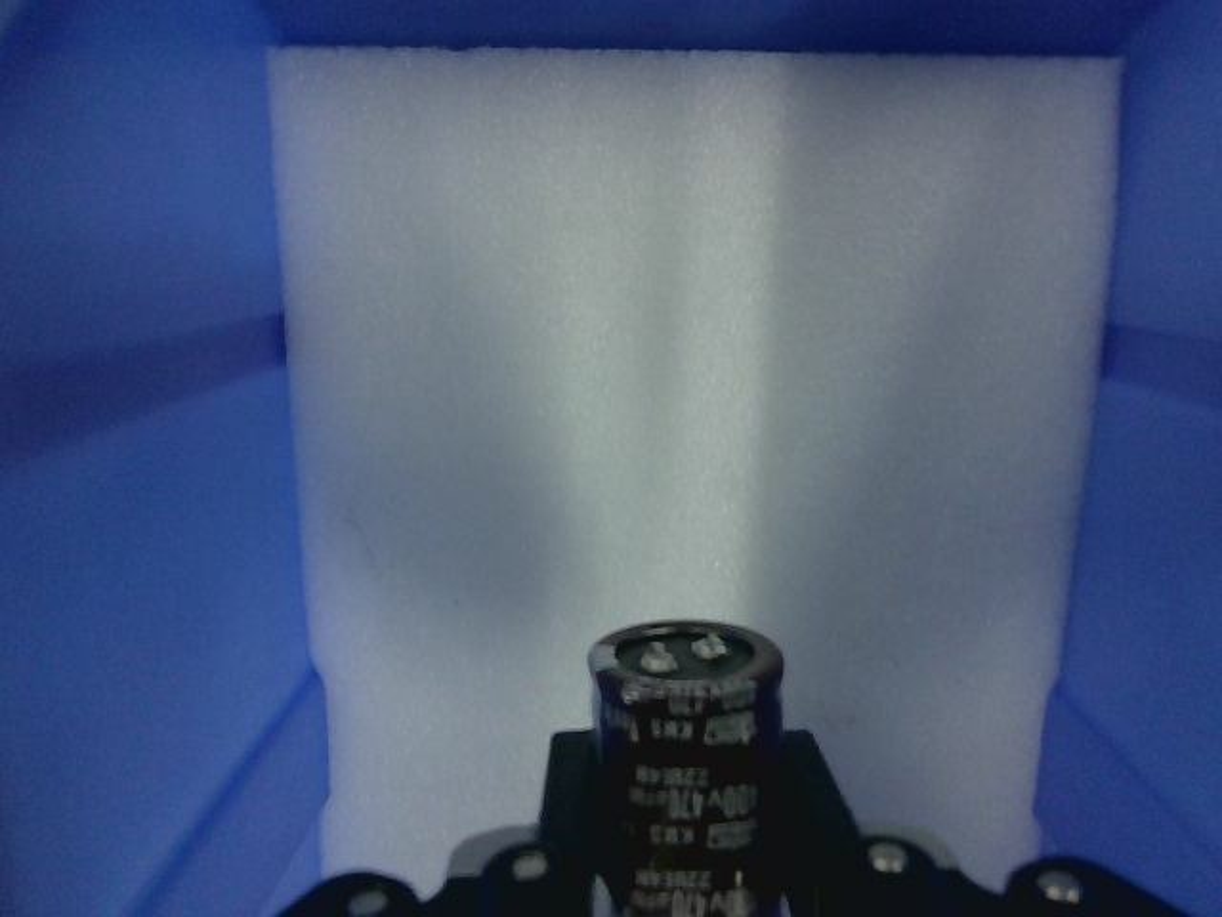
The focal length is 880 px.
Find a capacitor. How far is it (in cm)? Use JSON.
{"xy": [688, 736], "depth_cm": 12.5}
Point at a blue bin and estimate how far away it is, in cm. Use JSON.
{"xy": [136, 574], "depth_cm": 15.2}
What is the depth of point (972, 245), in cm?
19.6
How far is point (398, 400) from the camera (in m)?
0.207
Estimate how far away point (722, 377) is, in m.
0.204
